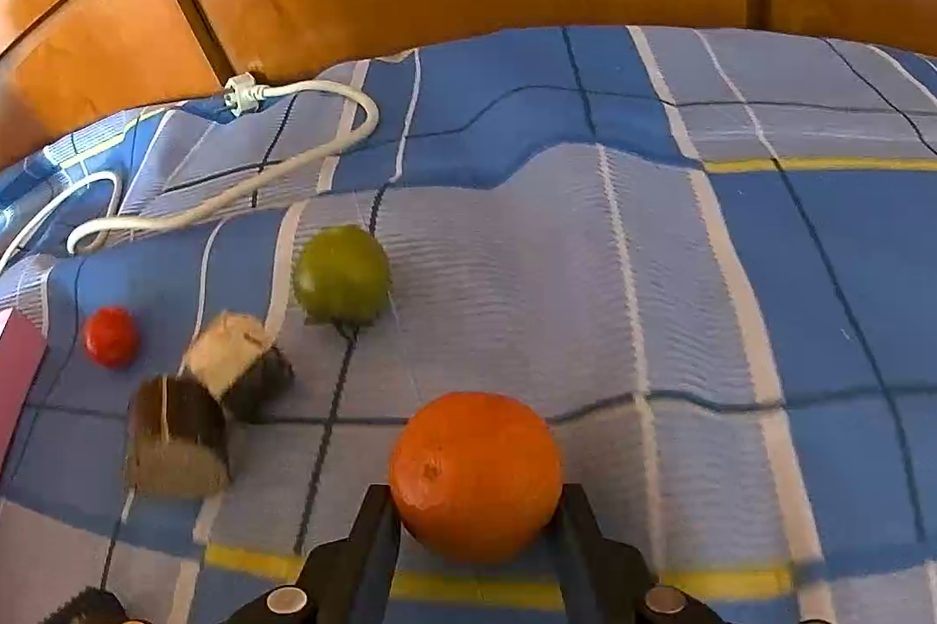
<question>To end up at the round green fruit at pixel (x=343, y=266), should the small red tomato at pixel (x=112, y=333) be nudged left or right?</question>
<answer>Right.</answer>
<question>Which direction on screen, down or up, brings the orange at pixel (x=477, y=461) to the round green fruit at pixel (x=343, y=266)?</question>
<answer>Up.</answer>
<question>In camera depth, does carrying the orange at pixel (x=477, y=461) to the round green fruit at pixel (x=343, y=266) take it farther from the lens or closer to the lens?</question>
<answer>Farther.</answer>
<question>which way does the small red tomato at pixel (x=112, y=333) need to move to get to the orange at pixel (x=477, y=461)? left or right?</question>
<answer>Right.</answer>
